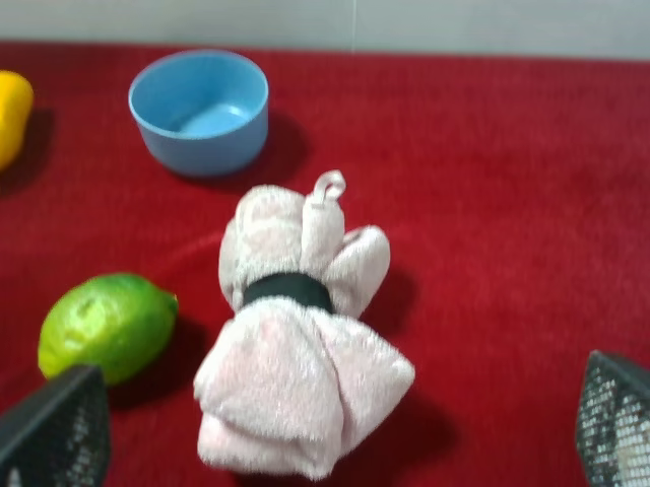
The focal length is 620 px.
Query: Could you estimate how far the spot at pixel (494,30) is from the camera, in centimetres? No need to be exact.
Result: About 65 centimetres.
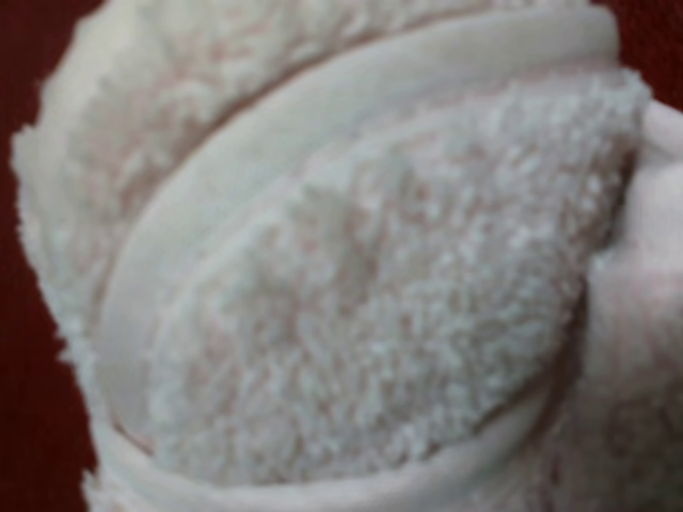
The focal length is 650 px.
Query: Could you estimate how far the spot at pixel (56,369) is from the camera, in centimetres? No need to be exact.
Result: About 20 centimetres.
